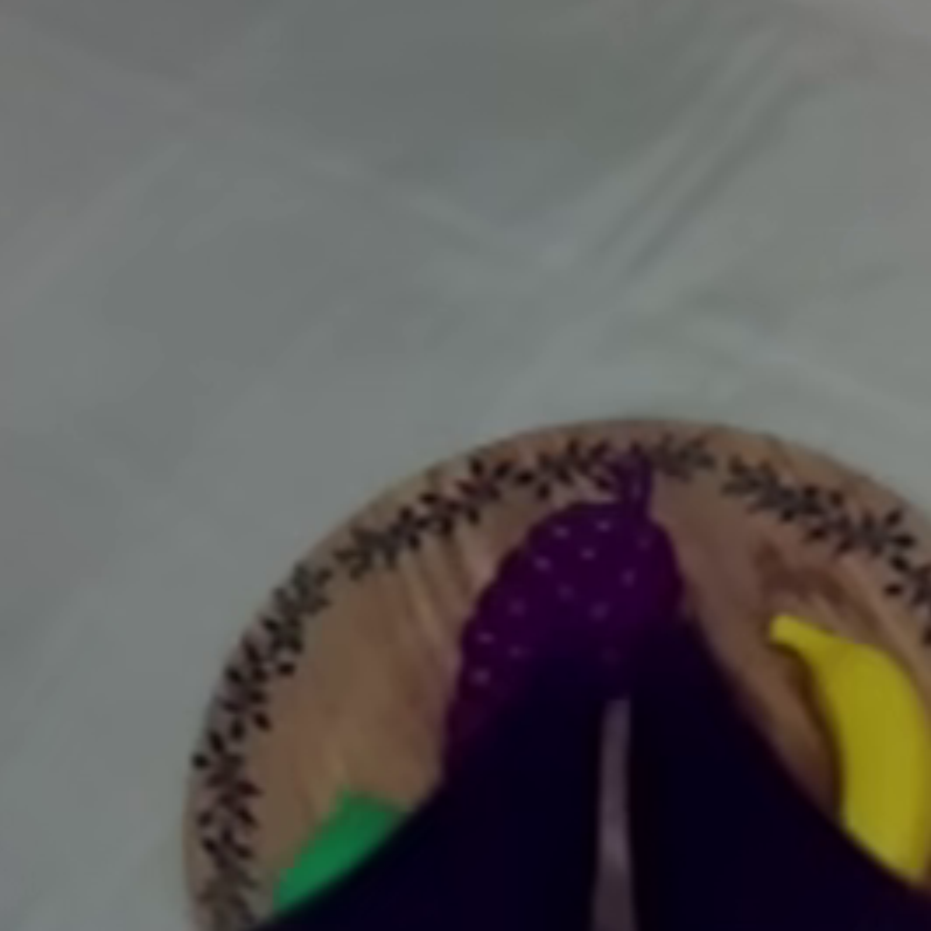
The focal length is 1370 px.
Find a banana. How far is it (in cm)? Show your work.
Location: (880, 722)
Edges: (837, 751), (925, 717)
Size in the image = √((925 - 837)² + (751 - 717)²) = 94 px
Real size ≈ 3.2 cm
Distance from the camera = focal length × real size / size in the image = 1370 × 3.2 / 94 = 46.6 cm
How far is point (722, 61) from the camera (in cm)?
69.5
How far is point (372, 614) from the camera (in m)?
0.510
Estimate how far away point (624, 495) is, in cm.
53.1
